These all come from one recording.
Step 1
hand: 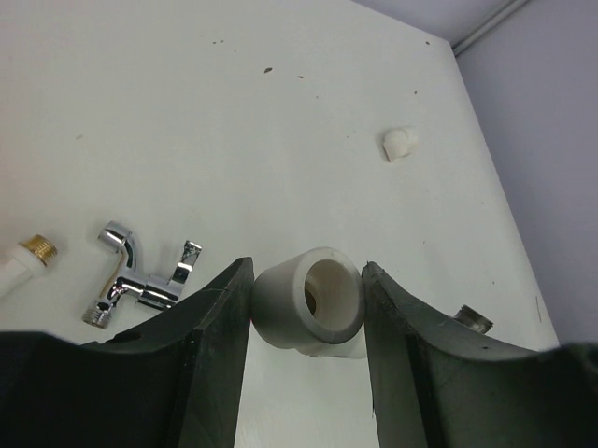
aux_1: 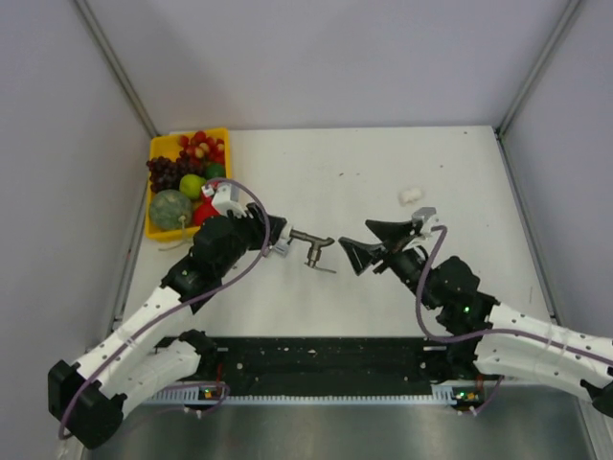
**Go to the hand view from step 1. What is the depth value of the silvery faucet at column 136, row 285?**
28.8 cm.

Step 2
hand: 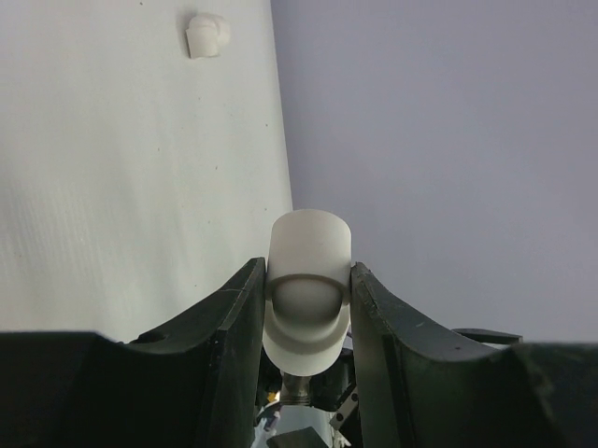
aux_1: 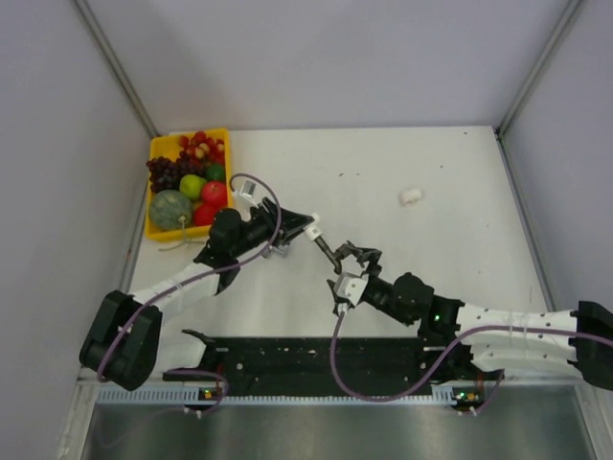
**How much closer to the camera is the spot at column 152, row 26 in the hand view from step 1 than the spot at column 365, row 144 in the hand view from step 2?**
35.3 cm.

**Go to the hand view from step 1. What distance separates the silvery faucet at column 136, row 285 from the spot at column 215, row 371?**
22.8 cm.

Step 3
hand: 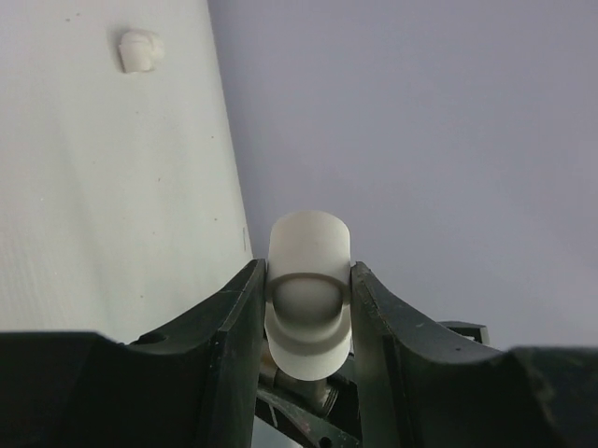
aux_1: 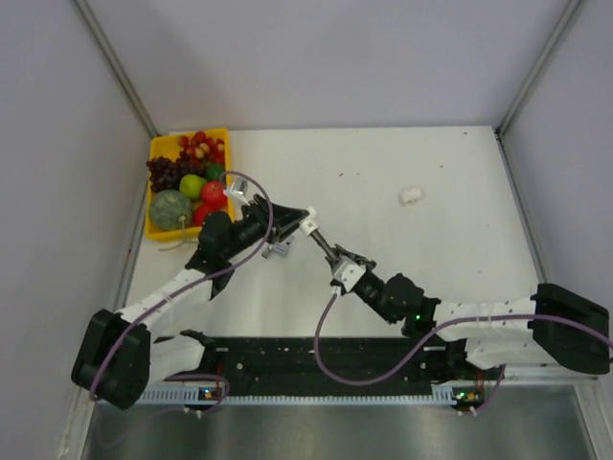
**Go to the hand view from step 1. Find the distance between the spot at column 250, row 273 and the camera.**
14.0 cm.

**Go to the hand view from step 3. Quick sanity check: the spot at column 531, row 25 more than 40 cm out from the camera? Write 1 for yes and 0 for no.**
1

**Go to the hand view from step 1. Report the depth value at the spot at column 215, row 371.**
8.9 cm.

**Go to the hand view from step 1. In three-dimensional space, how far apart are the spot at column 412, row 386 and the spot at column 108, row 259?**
29.6 cm.

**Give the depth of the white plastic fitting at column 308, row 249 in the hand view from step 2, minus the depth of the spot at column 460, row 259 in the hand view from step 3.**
-64.2 cm.

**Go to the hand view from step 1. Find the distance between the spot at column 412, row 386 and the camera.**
7.3 cm.

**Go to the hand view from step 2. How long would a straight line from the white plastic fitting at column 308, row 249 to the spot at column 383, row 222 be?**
66.7 cm.

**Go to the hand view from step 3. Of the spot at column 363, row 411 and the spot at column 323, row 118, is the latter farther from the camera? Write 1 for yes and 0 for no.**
1

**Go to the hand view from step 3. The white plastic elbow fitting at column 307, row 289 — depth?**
13.0 cm.

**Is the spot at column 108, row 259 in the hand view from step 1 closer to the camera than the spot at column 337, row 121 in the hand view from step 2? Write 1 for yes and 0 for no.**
1

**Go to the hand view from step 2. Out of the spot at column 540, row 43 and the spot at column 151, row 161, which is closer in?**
The spot at column 151, row 161.

